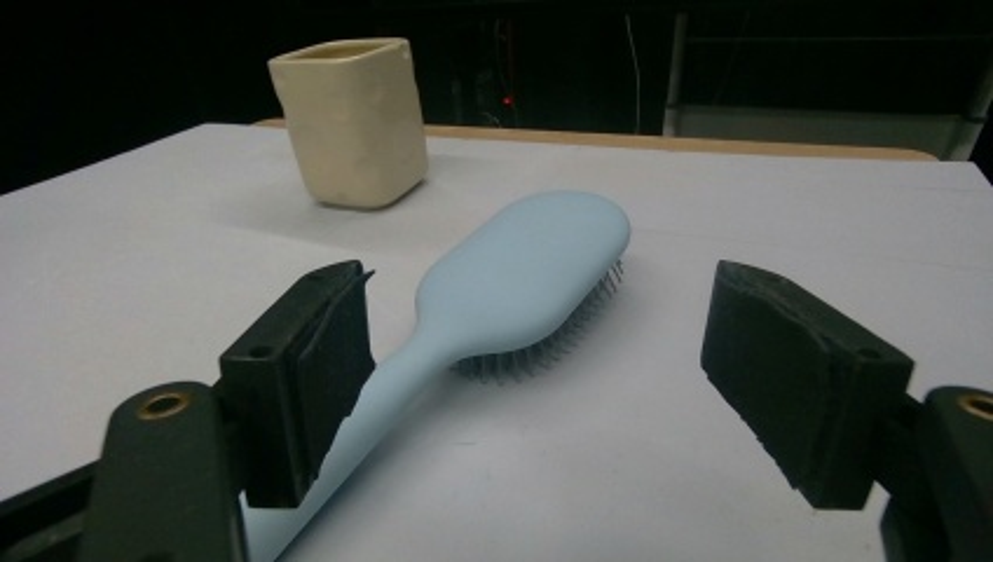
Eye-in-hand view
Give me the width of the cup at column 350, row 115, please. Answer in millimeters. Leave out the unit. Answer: 91
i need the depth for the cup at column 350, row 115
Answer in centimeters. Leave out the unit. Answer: 33.5
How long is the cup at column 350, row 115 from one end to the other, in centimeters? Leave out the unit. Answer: 13.3
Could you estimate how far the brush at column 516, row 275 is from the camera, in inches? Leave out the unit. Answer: 8.4
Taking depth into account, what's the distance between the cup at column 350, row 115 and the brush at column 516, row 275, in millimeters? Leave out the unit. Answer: 193
